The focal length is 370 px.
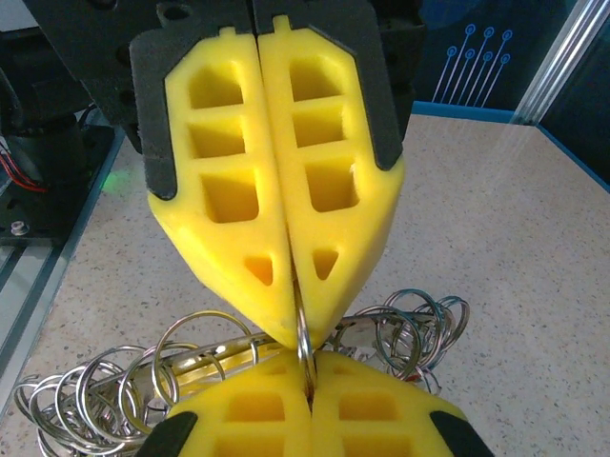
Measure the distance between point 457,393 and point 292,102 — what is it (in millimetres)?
290

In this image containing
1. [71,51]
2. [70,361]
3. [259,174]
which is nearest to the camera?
[259,174]

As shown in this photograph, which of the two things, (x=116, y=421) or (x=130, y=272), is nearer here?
(x=116, y=421)

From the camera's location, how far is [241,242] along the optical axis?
70 mm

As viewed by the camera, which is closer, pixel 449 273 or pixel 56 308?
pixel 56 308

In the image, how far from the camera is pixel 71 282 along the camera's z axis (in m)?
0.308

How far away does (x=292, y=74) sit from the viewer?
0.080 metres

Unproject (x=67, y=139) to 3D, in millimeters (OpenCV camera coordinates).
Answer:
(-226, -88, 349)

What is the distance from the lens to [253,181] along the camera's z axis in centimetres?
7.4

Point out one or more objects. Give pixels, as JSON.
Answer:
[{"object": "keyring", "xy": [303, 328]}]

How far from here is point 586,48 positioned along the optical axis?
654mm

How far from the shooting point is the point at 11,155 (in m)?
0.343

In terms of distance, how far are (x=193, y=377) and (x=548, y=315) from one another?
1.185 ft

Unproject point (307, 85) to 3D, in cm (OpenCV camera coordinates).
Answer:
(0.0, -3.3, 8.3)

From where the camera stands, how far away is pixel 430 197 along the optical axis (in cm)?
48.0

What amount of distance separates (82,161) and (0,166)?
0.083 metres

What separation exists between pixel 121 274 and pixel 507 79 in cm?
76.6

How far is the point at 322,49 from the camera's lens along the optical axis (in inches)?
3.09
